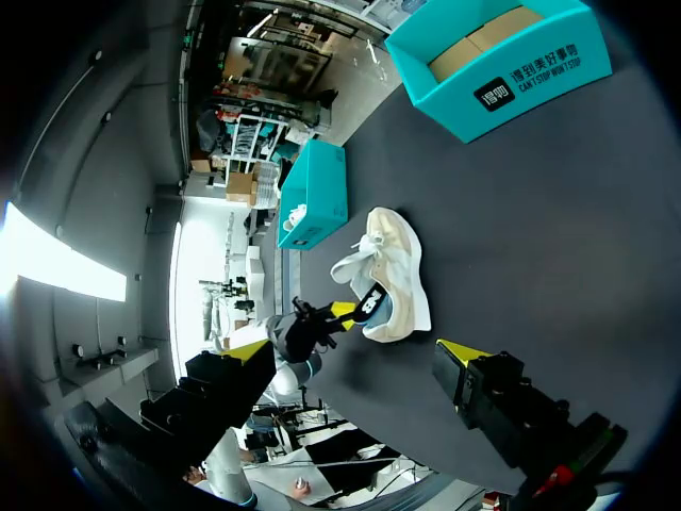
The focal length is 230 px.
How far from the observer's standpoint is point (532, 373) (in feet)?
0.702

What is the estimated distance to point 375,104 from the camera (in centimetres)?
196.2

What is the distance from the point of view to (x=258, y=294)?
213.6cm

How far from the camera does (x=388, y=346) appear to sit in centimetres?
49.1

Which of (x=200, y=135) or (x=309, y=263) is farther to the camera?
(x=200, y=135)

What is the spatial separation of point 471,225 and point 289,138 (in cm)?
367.1

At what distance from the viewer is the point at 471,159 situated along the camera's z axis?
0.327 m

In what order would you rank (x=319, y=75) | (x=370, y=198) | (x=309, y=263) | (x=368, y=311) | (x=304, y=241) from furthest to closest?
(x=319, y=75), (x=309, y=263), (x=304, y=241), (x=370, y=198), (x=368, y=311)

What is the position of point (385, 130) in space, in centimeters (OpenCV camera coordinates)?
(8.5, -36.8, 54.4)

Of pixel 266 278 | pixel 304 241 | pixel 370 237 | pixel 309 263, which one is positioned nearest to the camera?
pixel 370 237

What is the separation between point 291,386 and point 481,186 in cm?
58.0

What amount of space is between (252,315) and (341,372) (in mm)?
3962

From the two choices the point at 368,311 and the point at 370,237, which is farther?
the point at 370,237

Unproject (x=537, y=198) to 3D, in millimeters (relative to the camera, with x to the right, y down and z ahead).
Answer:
(260, -91, 230)

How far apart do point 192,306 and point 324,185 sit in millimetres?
4679

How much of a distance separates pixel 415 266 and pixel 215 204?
5238 mm

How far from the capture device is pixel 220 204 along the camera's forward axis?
4320mm

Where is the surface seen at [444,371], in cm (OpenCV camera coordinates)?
(4.2, 5.1, 9.1)

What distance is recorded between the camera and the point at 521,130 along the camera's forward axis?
0.235 meters

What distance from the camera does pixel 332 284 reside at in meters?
0.759

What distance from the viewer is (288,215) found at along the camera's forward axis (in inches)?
37.76

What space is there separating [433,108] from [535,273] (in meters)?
0.278

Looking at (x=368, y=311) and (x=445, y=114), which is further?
(x=368, y=311)
